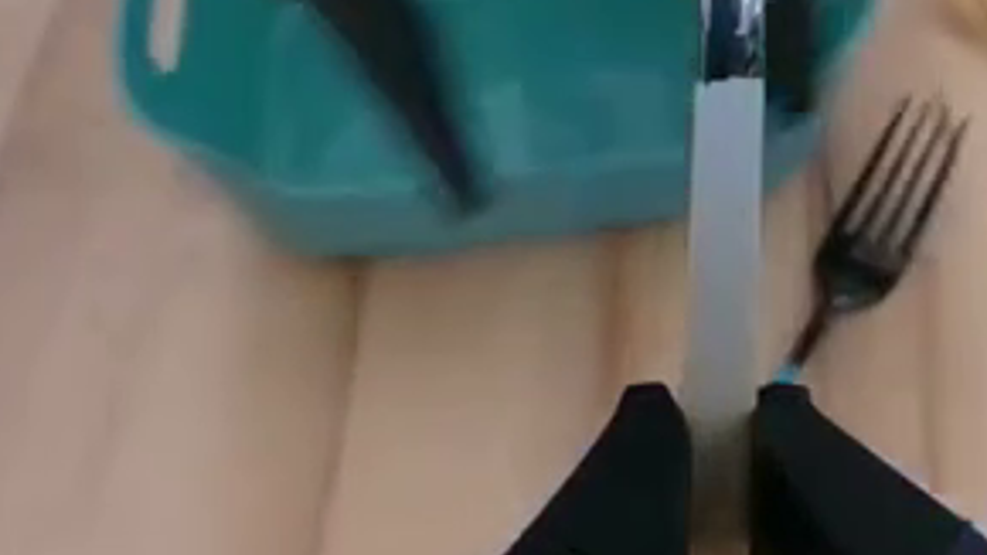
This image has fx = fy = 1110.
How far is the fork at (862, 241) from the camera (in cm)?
34.1
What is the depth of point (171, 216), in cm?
35.7
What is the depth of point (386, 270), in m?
0.342
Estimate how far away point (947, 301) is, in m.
0.327
